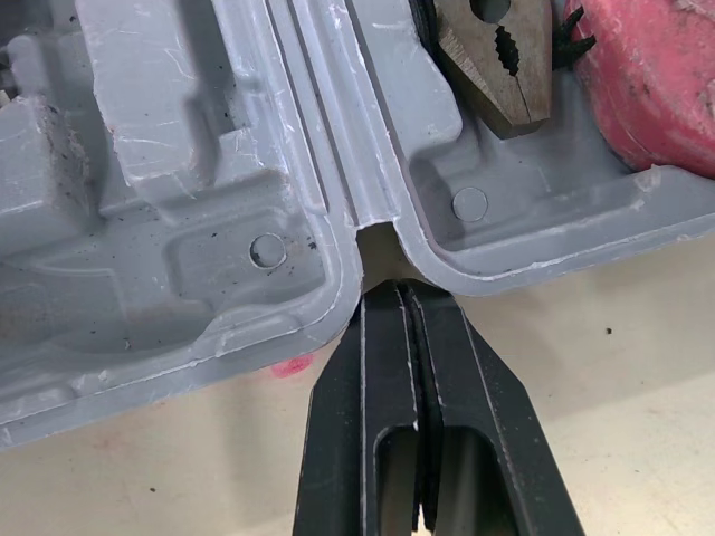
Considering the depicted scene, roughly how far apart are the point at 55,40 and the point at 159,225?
4.7 centimetres

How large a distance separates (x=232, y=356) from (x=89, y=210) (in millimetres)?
50

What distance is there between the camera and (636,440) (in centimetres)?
10.9

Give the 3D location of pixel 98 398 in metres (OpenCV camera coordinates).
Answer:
(-0.046, 0.023, 0.078)

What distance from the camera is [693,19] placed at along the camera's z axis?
0.084 meters

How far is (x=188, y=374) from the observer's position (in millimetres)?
79

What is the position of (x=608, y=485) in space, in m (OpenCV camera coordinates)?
(0.062, 0.054, 0.107)

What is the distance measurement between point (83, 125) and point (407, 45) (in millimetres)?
74

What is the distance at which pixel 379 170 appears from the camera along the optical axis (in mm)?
86

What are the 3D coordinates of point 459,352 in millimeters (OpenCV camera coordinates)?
(16, 13, 69)

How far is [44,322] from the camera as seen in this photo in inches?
3.92

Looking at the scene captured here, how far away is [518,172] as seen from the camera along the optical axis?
4.17 inches

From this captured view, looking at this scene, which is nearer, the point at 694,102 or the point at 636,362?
the point at 694,102

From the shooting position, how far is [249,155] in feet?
0.305

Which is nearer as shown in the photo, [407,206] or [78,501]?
[407,206]

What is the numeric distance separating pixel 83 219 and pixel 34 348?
0.103ft

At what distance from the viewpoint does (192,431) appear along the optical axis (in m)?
0.110

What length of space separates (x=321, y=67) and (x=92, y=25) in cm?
4.9

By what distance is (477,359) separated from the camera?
68 mm

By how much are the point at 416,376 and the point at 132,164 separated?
6.9 cm
